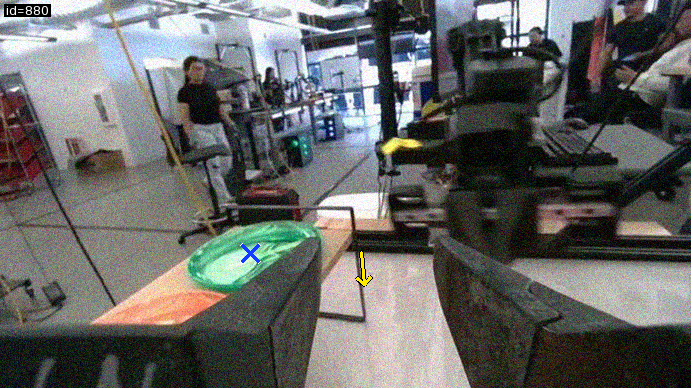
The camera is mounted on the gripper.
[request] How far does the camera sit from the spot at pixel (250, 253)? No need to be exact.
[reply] 42 centimeters
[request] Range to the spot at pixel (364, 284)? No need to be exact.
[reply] 61 centimeters
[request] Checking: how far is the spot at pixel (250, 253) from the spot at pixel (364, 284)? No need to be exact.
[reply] 25 centimeters
